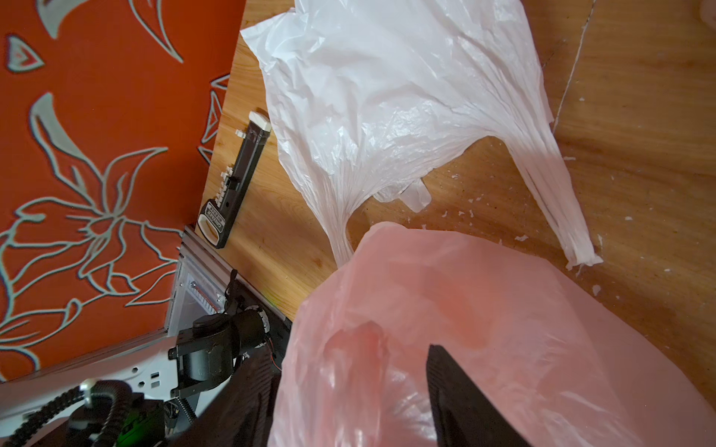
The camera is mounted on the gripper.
Compared with the fingertips, the white bag at (396, 79) sits off to the side by 5.6 cm to the right.
Looking down the gripper's axis, the fingertips are behind the white bag at (396, 79) by 30.1 cm.
